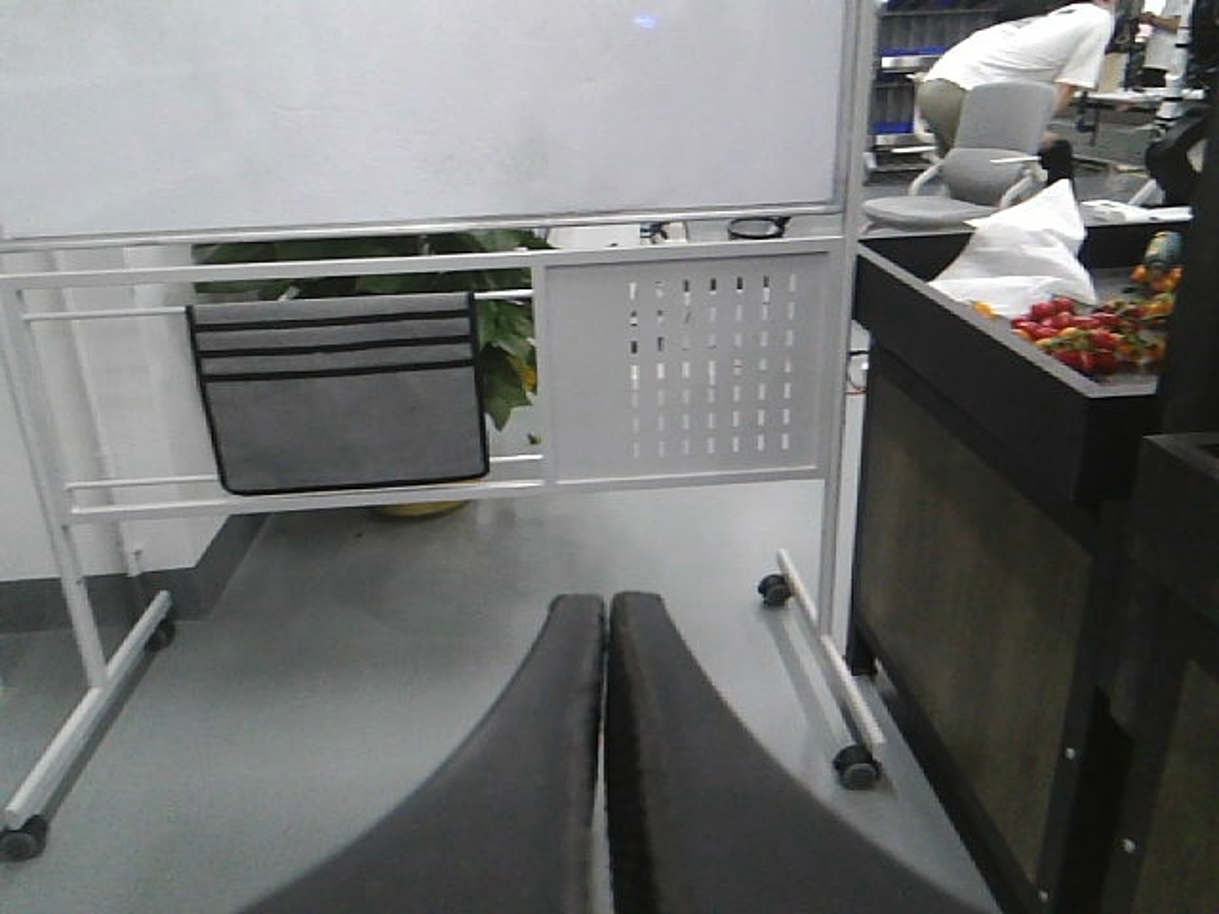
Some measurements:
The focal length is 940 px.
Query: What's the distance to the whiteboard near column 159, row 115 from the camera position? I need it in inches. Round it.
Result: 48in
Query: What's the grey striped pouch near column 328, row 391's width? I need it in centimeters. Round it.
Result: 39cm
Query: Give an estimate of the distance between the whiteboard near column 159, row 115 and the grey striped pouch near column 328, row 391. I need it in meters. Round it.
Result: 0.42m
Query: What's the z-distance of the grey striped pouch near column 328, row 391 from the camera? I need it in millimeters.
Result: 1362mm
